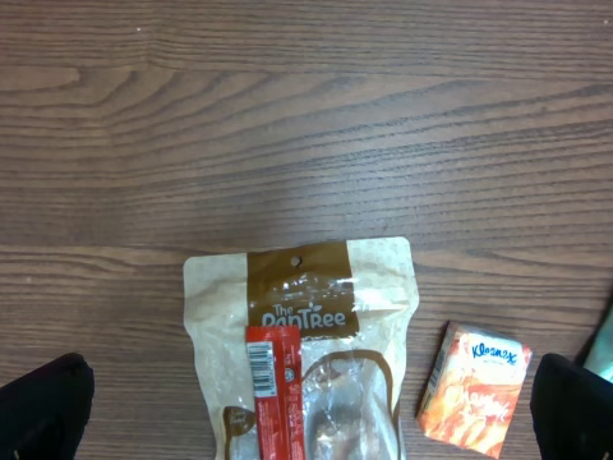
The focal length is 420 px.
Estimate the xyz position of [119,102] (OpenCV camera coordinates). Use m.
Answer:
(-0.129, -0.088, 0.284)

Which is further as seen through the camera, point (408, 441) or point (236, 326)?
point (408, 441)

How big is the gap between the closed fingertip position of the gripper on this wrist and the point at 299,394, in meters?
0.17

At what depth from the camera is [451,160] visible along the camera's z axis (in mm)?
290

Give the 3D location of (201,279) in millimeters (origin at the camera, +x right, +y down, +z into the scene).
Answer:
(-72, 33, 282)

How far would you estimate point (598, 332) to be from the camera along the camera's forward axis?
0.29 metres

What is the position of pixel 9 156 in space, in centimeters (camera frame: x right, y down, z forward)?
(-20.5, -5.1, 28.3)

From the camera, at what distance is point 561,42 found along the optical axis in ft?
0.95

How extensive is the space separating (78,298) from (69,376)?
0.23m

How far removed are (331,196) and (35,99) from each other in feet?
0.70

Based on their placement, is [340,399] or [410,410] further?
[410,410]

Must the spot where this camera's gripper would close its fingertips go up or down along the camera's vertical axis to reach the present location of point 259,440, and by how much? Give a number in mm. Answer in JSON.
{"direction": "down", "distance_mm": 93}

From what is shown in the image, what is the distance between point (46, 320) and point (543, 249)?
350mm

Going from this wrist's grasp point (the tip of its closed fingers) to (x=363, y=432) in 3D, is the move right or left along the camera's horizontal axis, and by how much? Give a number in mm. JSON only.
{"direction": "right", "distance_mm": 38}

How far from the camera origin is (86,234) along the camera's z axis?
28.4cm

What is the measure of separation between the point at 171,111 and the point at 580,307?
12.53 inches

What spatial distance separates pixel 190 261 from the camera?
0.933 ft

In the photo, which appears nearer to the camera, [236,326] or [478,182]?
[236,326]

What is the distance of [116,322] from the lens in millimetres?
285

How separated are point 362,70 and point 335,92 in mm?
24

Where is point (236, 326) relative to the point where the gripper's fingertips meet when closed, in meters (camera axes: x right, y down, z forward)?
(-0.043, 0.027, 0.169)

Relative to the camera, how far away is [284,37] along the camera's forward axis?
28.7 cm

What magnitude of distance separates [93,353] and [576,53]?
398mm

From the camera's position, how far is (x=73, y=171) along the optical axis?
0.28m

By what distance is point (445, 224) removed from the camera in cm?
29.0
